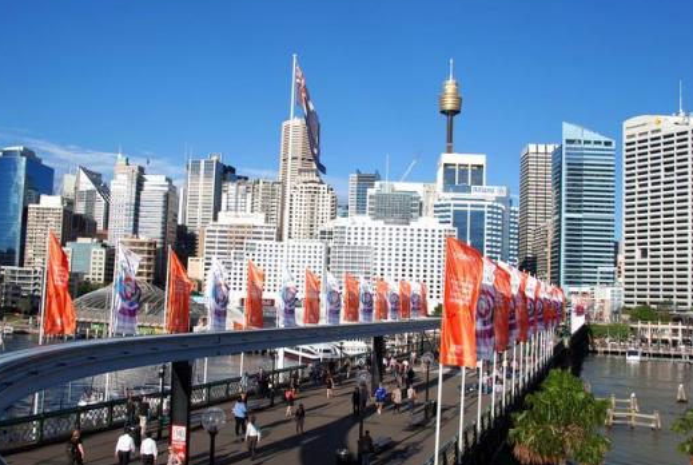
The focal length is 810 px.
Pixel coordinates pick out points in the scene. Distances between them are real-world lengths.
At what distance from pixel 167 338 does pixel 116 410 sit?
24.7 ft

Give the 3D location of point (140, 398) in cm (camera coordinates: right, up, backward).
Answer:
(-804, -651, -3143)

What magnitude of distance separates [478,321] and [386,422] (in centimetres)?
1170

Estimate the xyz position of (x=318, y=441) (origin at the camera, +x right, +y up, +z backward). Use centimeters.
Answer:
(-102, -758, -2930)

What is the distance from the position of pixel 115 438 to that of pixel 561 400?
15.8 meters

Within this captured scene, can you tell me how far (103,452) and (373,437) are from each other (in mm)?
10391

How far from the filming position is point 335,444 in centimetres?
2906

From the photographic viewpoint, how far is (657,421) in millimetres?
61923

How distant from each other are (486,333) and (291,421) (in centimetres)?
1129

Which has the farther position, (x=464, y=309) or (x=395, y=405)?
(x=395, y=405)

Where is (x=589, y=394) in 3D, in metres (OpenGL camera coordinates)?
(9.09, -6.08, -30.48)

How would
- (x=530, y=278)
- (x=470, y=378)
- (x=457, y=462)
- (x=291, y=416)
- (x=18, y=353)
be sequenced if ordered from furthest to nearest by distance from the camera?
(x=470, y=378), (x=530, y=278), (x=291, y=416), (x=457, y=462), (x=18, y=353)

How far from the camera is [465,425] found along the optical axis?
3549 cm

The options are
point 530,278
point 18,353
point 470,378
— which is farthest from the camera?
point 470,378

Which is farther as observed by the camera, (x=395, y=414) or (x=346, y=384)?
(x=346, y=384)

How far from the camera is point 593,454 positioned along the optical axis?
29.0 metres

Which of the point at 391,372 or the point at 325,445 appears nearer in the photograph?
the point at 325,445

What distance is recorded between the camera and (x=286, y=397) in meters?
35.6

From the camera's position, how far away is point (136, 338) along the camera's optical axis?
25.7 metres

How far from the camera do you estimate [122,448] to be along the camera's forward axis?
21285 millimetres

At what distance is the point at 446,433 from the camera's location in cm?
3302

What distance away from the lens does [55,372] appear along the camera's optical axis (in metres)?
20.4

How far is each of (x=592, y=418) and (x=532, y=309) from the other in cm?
1804
